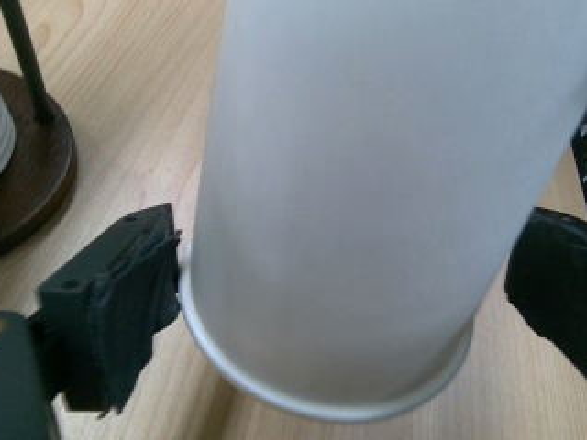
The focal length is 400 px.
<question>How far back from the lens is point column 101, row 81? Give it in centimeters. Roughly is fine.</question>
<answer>Estimated at 22cm.</answer>
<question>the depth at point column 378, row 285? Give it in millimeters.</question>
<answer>About 66mm.</answer>
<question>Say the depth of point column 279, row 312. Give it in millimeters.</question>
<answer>Its depth is about 74mm.</answer>
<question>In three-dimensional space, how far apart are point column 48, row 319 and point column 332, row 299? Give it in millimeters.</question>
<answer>46mm or so.</answer>
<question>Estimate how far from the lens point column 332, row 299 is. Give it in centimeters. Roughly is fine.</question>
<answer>The depth is 7cm.</answer>
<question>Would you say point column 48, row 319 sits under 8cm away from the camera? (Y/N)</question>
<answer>Y</answer>
